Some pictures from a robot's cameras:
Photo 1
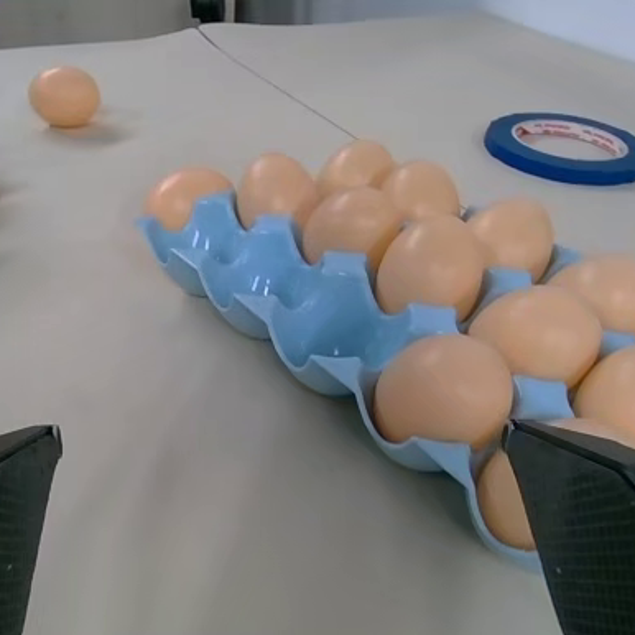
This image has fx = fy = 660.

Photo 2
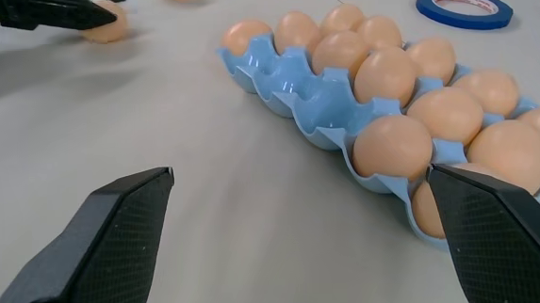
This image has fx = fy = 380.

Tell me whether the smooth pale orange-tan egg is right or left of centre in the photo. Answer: right
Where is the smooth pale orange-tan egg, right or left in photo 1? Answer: right
